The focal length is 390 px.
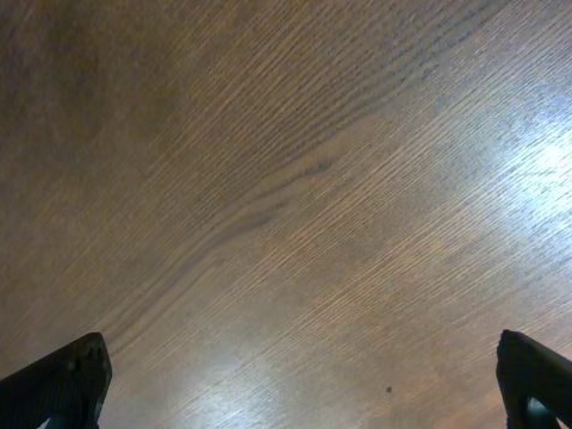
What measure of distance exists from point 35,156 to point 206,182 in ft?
0.347

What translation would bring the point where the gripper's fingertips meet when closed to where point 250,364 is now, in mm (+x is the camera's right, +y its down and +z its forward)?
(-28, 80, 200)

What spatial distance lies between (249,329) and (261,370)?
40 millimetres

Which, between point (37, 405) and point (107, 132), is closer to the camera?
point (37, 405)

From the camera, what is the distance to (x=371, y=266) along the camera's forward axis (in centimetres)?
25.4

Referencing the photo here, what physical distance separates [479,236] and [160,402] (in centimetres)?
27.7

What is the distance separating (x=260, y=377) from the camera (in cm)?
30.1

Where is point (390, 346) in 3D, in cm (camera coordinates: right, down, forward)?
(7.6, 9.6, 28.1)

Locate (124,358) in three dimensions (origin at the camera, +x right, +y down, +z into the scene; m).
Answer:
(-0.125, 0.111, 0.301)

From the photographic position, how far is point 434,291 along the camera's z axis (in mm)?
259

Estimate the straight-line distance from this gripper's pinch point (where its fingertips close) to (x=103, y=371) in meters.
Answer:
0.048

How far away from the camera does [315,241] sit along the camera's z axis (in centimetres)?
24.8

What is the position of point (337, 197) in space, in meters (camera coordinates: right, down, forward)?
(0.032, -0.011, 0.235)

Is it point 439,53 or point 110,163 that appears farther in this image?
point 110,163

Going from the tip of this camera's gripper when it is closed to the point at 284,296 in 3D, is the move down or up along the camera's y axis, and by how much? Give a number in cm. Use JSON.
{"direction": "down", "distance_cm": 2.2}

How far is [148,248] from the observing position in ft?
0.848

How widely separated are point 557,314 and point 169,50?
0.299m

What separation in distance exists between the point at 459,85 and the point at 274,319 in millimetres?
191

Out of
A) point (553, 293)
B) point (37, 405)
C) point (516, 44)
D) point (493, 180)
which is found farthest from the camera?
point (553, 293)

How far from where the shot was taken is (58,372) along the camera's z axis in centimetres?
8.0

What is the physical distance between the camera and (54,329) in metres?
0.294

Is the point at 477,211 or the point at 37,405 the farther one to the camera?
the point at 477,211

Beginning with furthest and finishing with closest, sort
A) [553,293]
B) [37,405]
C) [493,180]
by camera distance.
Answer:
1. [553,293]
2. [493,180]
3. [37,405]

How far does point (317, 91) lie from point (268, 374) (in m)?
0.213

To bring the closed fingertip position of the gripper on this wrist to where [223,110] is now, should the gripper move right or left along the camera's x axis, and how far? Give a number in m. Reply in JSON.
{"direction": "left", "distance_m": 0.037}

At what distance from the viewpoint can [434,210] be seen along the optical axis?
9.24 inches

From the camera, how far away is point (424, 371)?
11.36 inches
